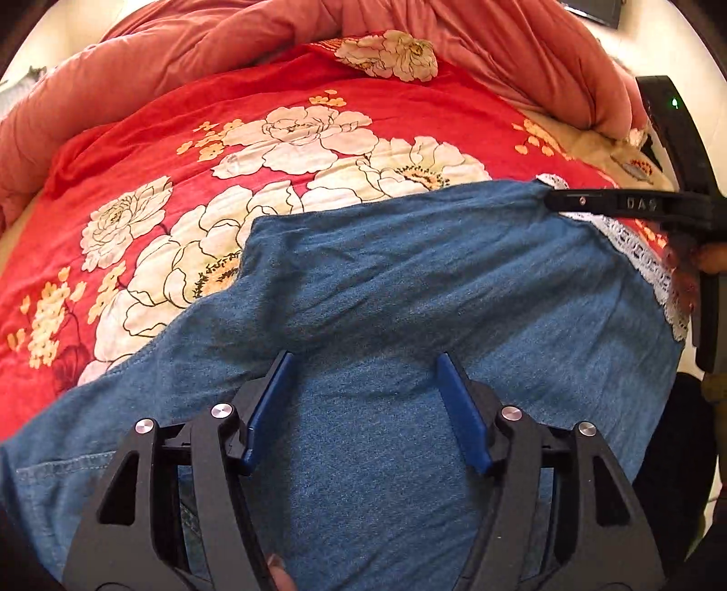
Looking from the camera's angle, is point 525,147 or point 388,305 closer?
point 388,305

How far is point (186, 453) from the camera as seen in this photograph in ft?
0.199

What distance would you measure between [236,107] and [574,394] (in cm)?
44.9

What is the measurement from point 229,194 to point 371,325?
0.501ft

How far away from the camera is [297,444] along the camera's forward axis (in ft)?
0.290

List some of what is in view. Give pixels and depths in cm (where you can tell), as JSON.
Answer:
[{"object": "bunched salmon-pink duvet", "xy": [454, 41]}, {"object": "red floral blanket", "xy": [272, 113], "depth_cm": 27.4}]

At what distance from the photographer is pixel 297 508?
7.3cm

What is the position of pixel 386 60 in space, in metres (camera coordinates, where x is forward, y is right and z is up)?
(0.319, 0.036, 0.350)

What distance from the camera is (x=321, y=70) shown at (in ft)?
1.119

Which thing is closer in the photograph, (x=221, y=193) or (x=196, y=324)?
(x=196, y=324)

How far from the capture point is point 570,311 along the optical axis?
0.117 meters

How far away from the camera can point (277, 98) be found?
0.307 meters

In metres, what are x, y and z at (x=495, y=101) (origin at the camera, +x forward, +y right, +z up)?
(0.336, 0.213, 0.304)

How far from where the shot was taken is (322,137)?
0.234 metres

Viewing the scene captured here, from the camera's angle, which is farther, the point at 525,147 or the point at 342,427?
the point at 525,147

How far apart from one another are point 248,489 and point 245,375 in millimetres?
45

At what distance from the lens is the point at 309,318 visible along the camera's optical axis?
111 mm
